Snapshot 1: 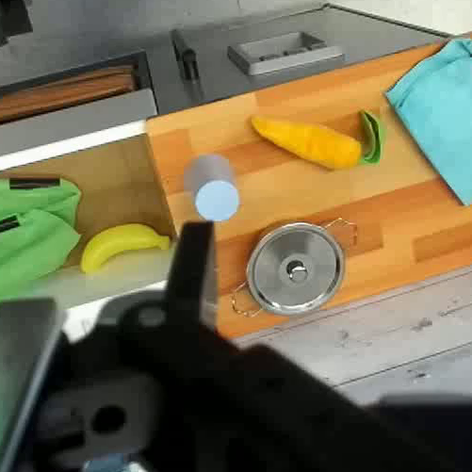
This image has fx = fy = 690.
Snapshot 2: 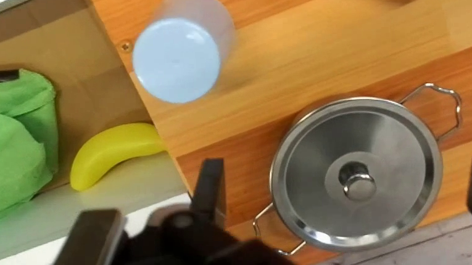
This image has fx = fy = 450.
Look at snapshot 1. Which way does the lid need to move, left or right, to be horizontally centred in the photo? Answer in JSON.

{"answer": "left"}

